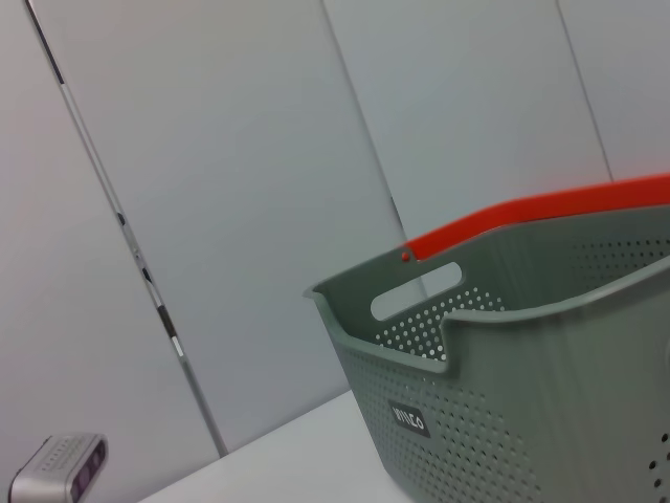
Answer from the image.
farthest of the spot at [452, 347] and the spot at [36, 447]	The spot at [36, 447]
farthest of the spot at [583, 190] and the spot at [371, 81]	The spot at [371, 81]
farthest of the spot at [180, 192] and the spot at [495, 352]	The spot at [180, 192]
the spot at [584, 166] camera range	60.4cm
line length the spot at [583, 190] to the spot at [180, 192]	48.7cm
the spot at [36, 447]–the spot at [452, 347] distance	60.4cm
